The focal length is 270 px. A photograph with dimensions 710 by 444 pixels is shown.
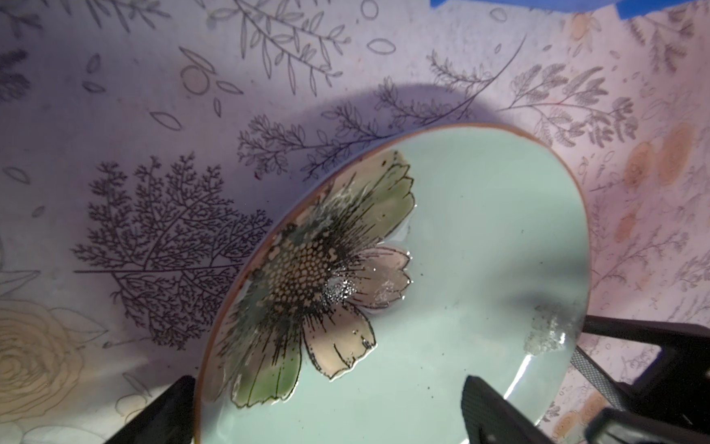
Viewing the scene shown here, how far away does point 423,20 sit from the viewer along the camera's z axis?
0.11 metres

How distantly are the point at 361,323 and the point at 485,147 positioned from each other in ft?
0.26

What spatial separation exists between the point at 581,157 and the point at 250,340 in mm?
193

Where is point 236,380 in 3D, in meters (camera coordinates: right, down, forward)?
(-0.040, 0.050, 0.087)

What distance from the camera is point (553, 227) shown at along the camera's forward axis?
13.7 cm

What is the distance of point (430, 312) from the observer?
5.24 inches

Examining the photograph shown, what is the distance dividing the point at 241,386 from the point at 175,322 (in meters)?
0.03

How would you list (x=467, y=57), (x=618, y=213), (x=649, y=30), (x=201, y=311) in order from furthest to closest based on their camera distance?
1. (x=618, y=213)
2. (x=649, y=30)
3. (x=467, y=57)
4. (x=201, y=311)

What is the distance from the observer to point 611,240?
0.20m

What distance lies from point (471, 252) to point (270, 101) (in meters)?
0.10

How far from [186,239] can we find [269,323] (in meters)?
0.04

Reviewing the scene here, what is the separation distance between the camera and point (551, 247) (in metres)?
0.14

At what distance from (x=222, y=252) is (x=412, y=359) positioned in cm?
10.2

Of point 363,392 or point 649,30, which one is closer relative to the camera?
point 363,392

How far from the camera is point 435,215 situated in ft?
0.38

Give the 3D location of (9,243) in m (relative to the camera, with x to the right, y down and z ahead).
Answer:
(-0.097, 0.005, 0.068)

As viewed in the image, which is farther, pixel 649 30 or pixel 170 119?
pixel 649 30

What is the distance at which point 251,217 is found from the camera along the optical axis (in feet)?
0.31

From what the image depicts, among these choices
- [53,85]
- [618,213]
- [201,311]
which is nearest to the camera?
[53,85]

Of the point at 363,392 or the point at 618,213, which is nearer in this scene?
the point at 363,392

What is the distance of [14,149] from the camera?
0.214ft

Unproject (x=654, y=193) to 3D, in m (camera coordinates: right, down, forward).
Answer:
(0.205, -0.018, 0.209)

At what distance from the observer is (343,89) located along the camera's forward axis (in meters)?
0.10
